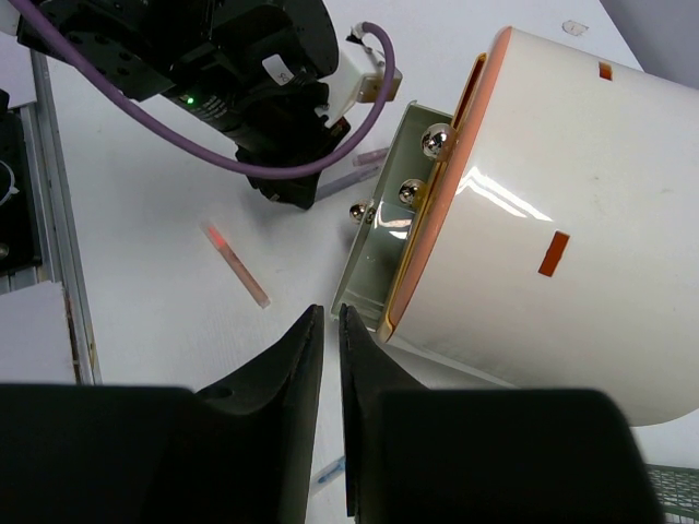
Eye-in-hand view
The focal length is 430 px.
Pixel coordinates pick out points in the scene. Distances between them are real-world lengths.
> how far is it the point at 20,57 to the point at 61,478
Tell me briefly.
69.9 cm or so.
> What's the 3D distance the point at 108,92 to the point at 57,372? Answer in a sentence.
It comes to 32.3 cm.
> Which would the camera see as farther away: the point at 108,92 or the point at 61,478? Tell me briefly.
The point at 108,92.
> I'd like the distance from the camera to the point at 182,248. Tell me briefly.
46.7 cm from the camera.
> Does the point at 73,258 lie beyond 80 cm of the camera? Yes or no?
No.
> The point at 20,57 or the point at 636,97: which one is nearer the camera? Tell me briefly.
the point at 636,97
